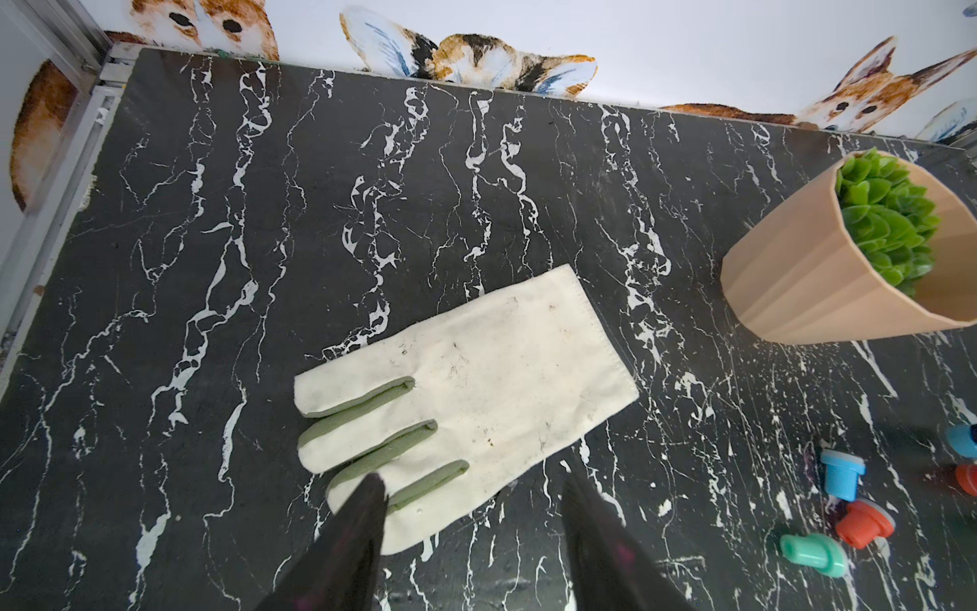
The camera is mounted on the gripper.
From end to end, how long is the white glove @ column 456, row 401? The span of the white glove @ column 456, row 401 along its longest direction is 22.5 cm.
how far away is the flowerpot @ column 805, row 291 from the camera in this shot The range from the camera to the flowerpot @ column 805, row 291 is 27.0 cm.
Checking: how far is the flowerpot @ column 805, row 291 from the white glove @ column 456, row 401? As the crow flies, the flowerpot @ column 805, row 291 to the white glove @ column 456, row 401 is 28.8 cm.
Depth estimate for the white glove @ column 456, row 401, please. Looking through the camera, the white glove @ column 456, row 401 is about 26.5 cm away.
